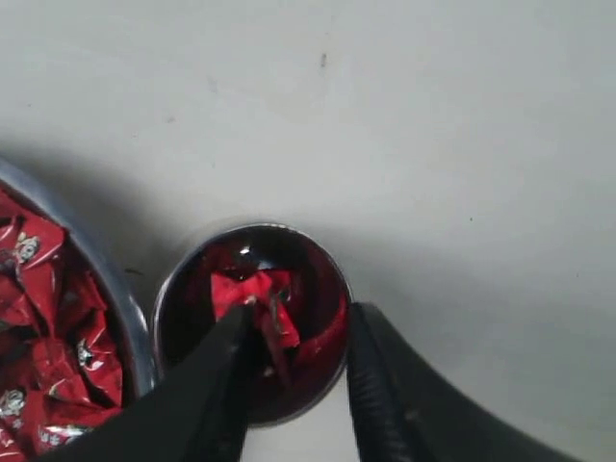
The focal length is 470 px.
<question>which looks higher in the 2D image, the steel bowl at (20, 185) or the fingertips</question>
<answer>the steel bowl at (20, 185)</answer>
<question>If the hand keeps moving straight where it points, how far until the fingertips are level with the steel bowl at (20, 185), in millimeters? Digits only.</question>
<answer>71</answer>
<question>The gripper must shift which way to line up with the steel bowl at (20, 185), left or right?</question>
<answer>left</answer>
